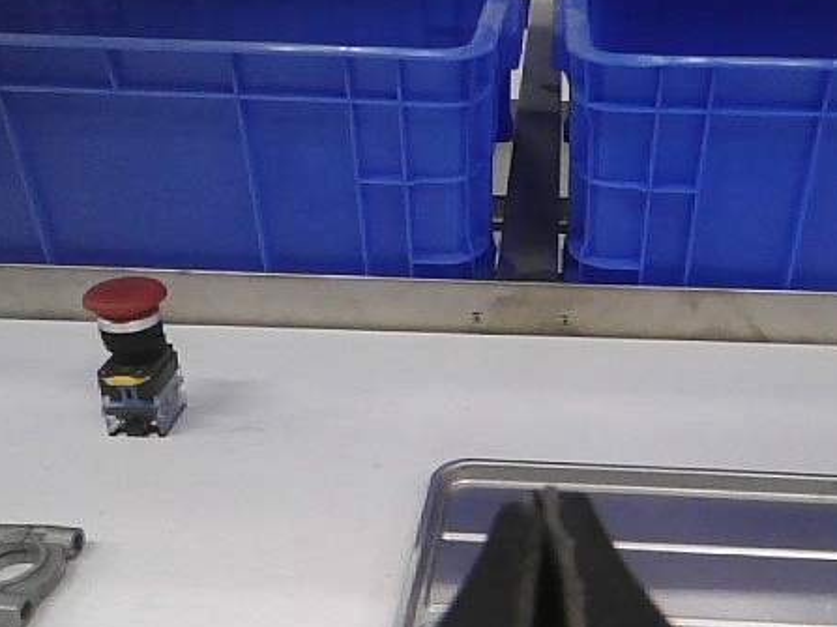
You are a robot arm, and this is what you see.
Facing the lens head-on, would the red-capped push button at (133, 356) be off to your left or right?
right

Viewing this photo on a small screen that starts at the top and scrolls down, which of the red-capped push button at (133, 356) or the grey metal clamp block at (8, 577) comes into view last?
the grey metal clamp block

